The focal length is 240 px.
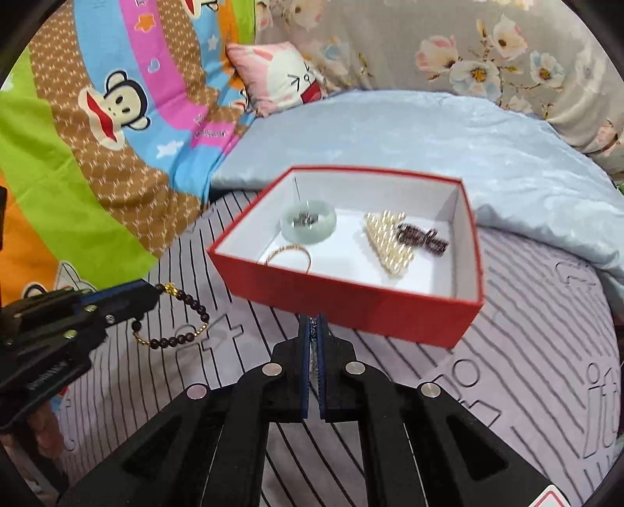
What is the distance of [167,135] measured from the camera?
0.433 m

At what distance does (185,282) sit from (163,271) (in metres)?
0.057

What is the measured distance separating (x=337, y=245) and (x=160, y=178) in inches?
14.68

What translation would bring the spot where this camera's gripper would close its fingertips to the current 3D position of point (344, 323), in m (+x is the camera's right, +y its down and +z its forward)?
(0.025, 0.015, 0.070)

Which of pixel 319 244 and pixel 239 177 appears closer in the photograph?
pixel 319 244

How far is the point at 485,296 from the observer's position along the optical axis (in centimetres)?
19.4

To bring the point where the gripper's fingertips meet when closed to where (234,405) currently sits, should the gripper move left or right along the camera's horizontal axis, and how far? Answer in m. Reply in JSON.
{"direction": "left", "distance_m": 0.024}

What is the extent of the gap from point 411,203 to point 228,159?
15.12 inches

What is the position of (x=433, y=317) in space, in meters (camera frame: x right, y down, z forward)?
(0.083, 0.038, 0.148)

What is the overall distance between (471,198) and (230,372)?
332 millimetres

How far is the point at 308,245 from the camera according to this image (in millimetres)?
288

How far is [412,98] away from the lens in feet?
2.306

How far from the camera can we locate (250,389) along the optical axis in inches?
2.64

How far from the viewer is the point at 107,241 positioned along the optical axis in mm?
292

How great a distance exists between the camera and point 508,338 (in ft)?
0.517

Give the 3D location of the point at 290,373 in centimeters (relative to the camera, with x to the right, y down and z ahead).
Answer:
(-0.8, 3.9, 8.0)

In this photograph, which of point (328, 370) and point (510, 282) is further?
point (510, 282)

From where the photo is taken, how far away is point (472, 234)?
174 mm

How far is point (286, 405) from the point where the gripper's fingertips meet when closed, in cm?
6.5

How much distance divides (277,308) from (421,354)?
0.138 m

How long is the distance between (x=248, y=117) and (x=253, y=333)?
0.734 meters

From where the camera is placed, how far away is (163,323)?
0.764 ft

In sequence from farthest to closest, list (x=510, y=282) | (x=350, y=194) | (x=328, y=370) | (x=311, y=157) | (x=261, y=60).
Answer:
(x=261, y=60), (x=311, y=157), (x=350, y=194), (x=510, y=282), (x=328, y=370)

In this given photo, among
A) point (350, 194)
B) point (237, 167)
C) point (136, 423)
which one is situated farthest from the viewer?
point (237, 167)

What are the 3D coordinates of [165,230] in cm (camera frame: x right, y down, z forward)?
(-29.2, -6.4, 41.3)

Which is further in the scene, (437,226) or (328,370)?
(437,226)

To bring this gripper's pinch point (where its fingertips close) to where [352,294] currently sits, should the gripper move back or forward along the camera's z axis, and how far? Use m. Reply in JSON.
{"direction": "forward", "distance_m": 0.035}
